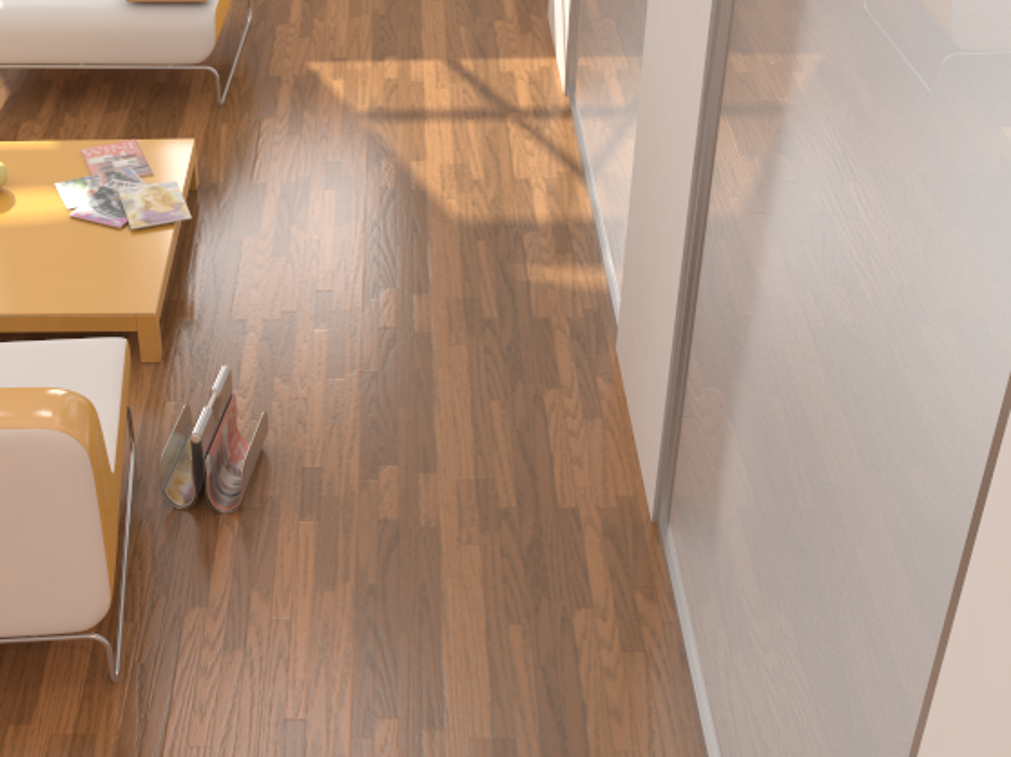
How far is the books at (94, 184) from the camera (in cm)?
459.8
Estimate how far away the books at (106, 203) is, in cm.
451.3
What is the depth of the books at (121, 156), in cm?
473.4
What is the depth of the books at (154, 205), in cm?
448.7
